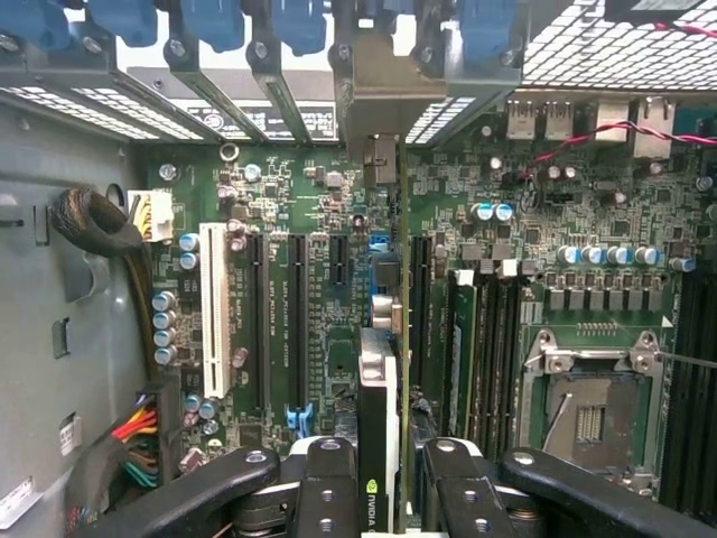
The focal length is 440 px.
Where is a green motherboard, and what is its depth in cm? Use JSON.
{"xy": [304, 224], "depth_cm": 22.1}
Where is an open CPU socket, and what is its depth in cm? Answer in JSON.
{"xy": [588, 409], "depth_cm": 23.5}
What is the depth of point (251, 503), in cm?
9.3
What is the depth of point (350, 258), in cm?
22.4
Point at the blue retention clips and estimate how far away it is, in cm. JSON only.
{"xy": [214, 22], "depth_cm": 9.6}
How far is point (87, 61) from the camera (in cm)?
10.7
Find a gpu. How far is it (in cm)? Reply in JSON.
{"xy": [380, 387], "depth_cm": 12.3}
